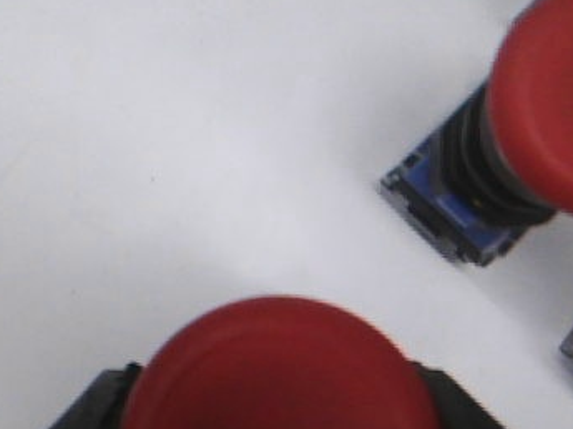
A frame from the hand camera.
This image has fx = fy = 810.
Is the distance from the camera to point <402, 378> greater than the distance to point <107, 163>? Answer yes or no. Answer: No.
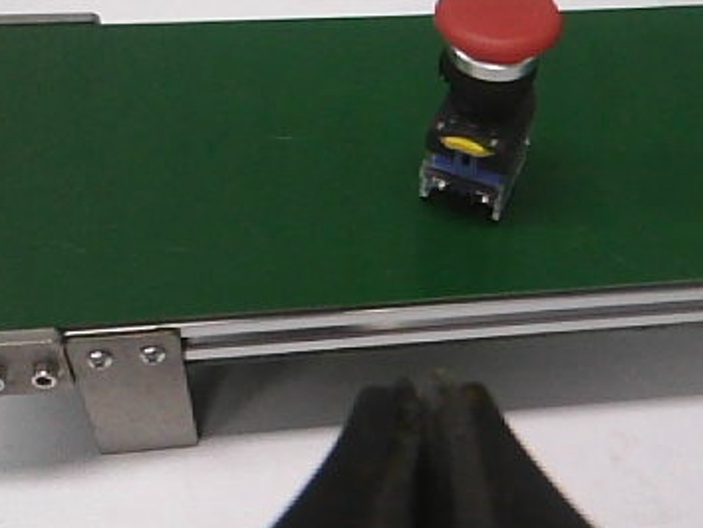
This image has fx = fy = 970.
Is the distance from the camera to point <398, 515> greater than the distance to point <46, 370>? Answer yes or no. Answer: No.
